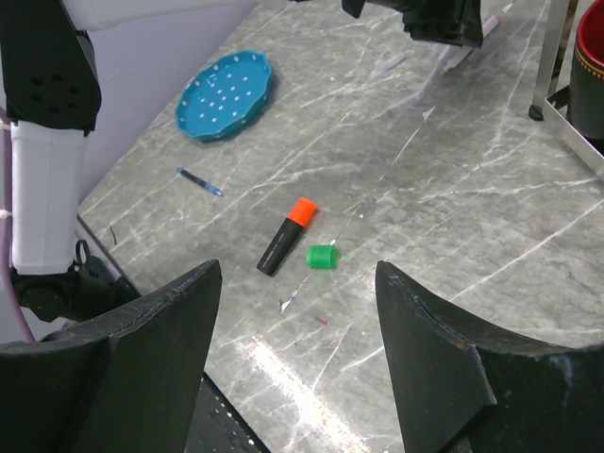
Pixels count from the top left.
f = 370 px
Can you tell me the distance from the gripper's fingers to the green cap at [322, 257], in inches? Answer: 10.7
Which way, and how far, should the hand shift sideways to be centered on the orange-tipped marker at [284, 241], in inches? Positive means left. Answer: 1.0
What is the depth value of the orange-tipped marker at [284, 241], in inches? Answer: 17.8
